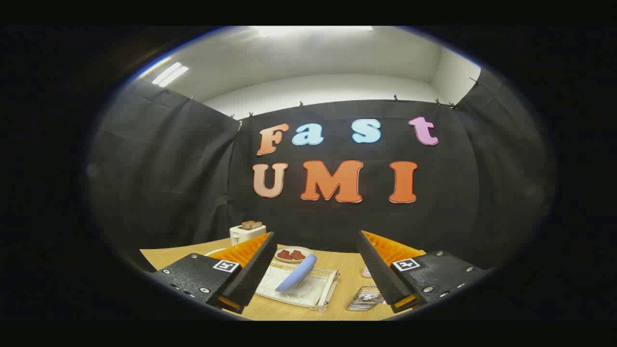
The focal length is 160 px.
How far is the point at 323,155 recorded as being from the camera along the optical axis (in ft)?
2.956

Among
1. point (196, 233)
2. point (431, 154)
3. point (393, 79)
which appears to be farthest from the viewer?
point (393, 79)

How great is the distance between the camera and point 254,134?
1.127 m

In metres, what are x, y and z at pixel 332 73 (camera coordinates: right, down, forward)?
(0.217, -1.342, 1.360)

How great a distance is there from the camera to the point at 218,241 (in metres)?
0.748

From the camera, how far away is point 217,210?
1.004m

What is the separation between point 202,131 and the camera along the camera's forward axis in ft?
3.004

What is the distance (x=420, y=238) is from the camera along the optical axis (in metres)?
0.641

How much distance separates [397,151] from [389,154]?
55 mm

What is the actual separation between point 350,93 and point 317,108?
55.5cm

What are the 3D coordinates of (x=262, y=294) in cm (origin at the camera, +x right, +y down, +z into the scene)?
(-15.8, 40.9, 34.5)

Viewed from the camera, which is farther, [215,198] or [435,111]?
[215,198]

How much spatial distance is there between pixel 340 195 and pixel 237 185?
767 millimetres

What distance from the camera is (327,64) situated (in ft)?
4.047

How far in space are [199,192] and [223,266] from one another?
1127mm

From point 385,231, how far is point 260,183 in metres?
0.841

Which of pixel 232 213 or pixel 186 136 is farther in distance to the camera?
pixel 232 213

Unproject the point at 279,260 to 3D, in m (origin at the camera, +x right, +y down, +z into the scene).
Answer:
(-0.155, 0.424, 0.626)

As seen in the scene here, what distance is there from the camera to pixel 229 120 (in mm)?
1142

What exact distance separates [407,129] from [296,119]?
0.728 meters

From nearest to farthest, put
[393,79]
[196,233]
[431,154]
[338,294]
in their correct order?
[338,294] < [431,154] < [196,233] < [393,79]

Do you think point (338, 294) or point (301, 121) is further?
point (301, 121)

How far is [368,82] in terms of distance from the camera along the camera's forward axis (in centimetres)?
122.9
